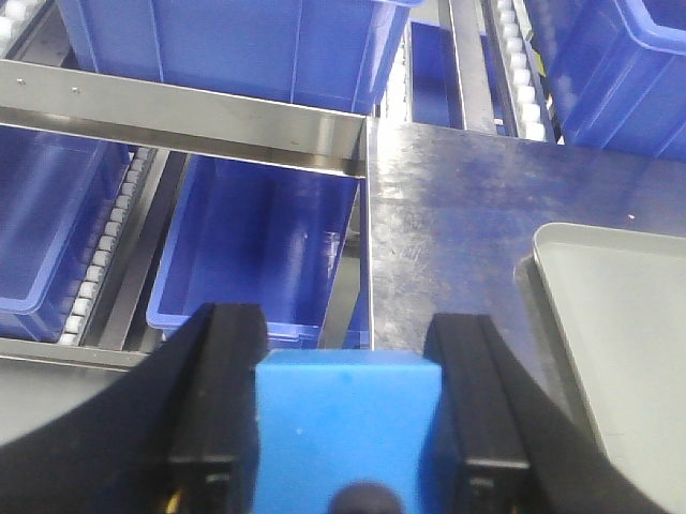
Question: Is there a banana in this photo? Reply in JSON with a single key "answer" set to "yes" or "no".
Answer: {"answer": "no"}

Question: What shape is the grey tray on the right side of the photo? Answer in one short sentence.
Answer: The grey tray looks rectangular with rounded corners.

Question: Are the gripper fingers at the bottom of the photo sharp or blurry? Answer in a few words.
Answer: Blurry and out of focus.

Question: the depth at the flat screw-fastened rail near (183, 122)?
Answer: Around 584mm

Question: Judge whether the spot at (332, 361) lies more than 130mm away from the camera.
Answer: No

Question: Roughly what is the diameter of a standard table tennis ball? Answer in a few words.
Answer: About 40 millimetres.

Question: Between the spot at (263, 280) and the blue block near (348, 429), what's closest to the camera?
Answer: The blue block near (348, 429)

